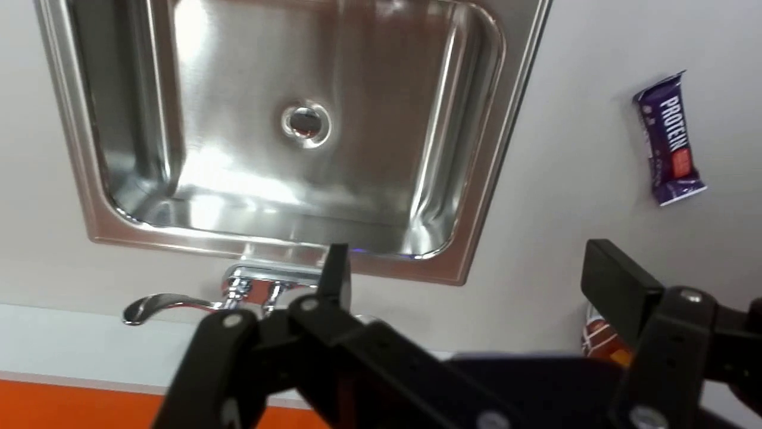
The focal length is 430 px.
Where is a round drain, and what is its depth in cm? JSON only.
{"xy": [305, 123], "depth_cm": 57.7}
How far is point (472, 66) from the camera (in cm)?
48.9
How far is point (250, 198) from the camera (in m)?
0.61
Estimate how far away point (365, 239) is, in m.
0.59
